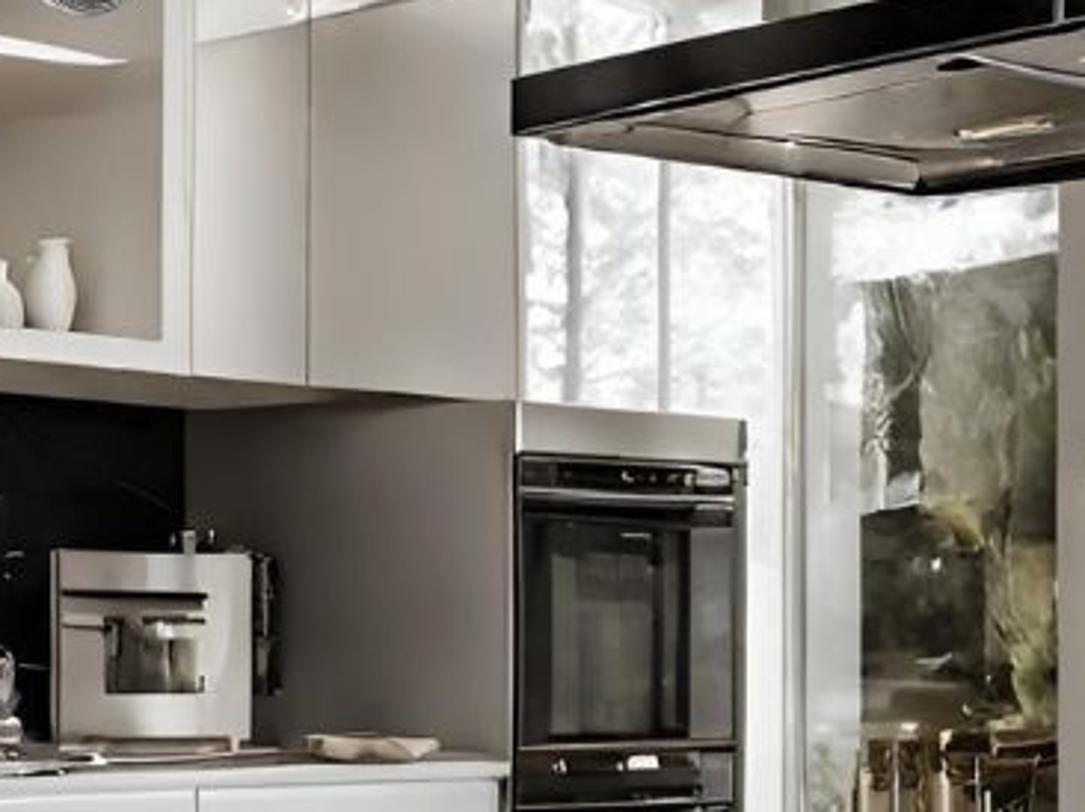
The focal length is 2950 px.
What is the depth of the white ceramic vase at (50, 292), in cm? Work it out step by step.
Opposite edges: (45, 238), (57, 335)
Real size ≈ 16.1 cm
Size in pixels = √((57 - 45)² + (335 - 238)²) = 98 px
Distance = focal length × real size / size in pixels = 2950 × 16.1 / 98 = 484.6 cm
